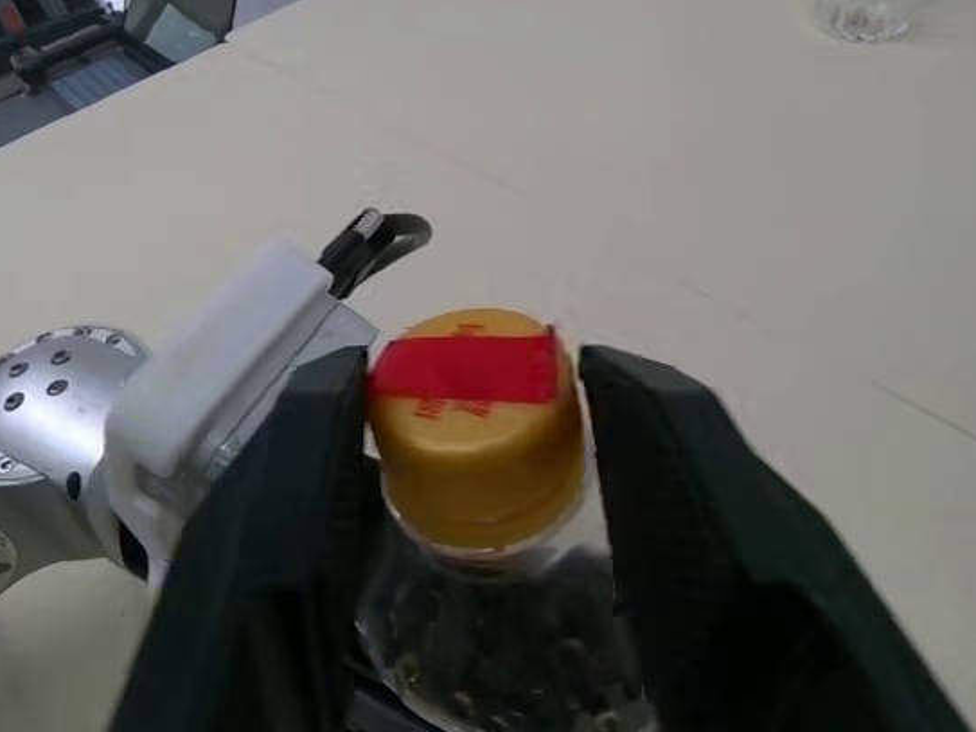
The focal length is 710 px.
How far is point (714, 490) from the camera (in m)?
0.066
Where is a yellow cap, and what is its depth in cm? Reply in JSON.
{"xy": [479, 414], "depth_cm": 8.8}
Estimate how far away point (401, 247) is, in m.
0.176
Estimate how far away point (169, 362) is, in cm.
12.6
